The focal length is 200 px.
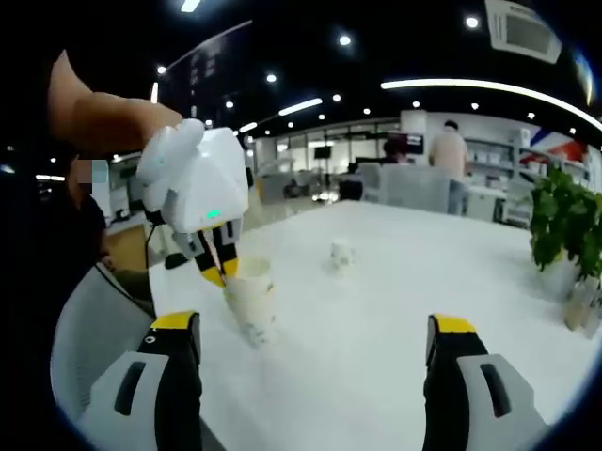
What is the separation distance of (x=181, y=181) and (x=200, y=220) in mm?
29

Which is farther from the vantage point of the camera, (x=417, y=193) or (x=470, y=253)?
(x=417, y=193)

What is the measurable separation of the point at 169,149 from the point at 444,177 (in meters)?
1.168

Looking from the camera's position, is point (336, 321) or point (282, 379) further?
point (336, 321)

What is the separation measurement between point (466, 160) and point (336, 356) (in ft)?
8.144

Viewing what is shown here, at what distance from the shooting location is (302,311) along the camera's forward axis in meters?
0.342

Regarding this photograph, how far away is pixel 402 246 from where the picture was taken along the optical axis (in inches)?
22.72

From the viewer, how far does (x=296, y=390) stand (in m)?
0.187

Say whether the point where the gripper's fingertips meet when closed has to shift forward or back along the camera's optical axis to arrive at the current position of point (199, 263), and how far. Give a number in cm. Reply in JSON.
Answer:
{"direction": "forward", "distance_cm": 6.6}

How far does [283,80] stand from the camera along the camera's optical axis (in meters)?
3.135

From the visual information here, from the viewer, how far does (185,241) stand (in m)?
0.172

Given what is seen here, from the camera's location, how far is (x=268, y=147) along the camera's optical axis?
18.122ft

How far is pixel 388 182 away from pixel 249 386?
3.952 feet

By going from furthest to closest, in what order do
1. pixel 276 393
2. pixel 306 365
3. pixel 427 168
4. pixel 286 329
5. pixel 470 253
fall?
pixel 427 168 > pixel 470 253 > pixel 286 329 > pixel 306 365 > pixel 276 393

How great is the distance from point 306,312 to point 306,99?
16.455 ft

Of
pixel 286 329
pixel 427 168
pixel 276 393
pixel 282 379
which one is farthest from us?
pixel 427 168

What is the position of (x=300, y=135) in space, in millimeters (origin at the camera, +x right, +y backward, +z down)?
(-303, -5510, -2787)

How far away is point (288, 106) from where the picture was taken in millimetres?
4460

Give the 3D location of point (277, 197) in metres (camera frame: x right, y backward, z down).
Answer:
(-0.951, -5.548, -0.879)

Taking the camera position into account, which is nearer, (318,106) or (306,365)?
(306,365)

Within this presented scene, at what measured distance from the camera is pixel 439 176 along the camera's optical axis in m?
0.908

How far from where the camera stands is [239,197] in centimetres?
12.8

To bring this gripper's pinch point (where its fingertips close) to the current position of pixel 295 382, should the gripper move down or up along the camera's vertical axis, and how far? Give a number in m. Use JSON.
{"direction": "down", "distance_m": 0.142}

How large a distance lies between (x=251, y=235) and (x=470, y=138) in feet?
16.667

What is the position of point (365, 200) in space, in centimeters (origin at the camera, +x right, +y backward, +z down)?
(68.2, -240.6, -35.2)

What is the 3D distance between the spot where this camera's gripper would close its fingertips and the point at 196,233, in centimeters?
14.6

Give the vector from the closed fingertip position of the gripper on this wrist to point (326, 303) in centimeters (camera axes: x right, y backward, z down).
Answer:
(1.9, -23.0, 8.7)
